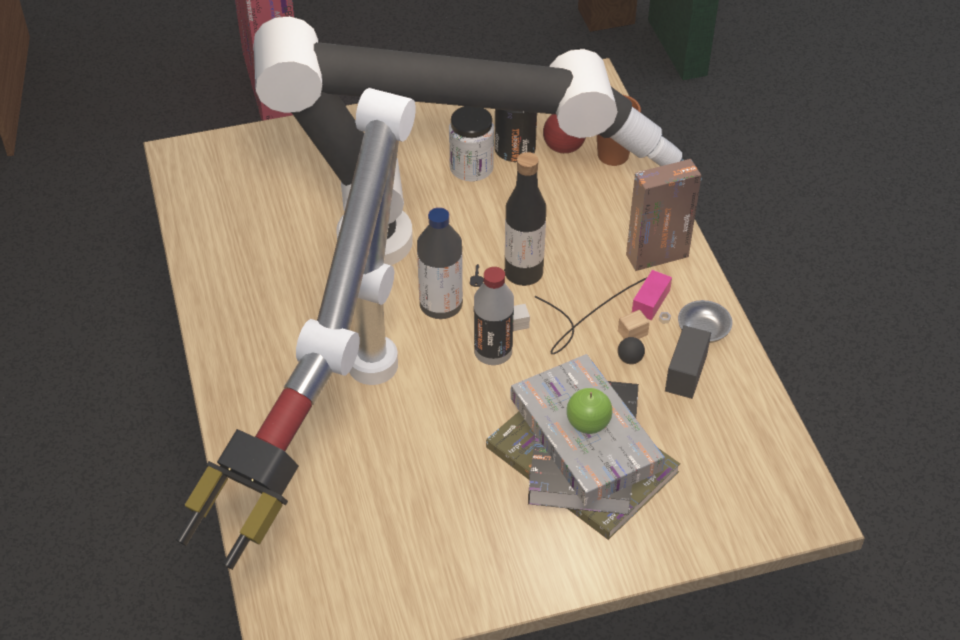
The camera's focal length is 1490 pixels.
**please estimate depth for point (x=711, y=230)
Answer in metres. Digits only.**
3.3

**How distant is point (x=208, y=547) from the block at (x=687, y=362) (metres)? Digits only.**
1.1

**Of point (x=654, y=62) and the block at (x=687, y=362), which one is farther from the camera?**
point (x=654, y=62)

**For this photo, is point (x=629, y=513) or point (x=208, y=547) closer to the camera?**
point (x=629, y=513)

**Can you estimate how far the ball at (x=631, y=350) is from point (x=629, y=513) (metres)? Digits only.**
0.3

